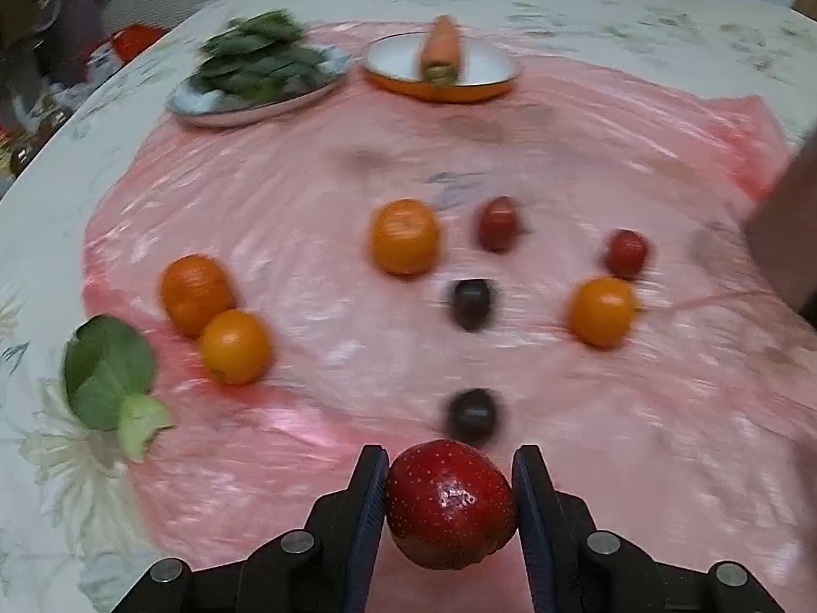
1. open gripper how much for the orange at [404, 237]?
1.6 inches
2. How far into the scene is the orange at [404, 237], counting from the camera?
9.5 inches
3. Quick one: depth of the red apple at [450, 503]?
3.8 inches
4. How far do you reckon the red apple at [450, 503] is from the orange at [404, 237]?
6.8 inches
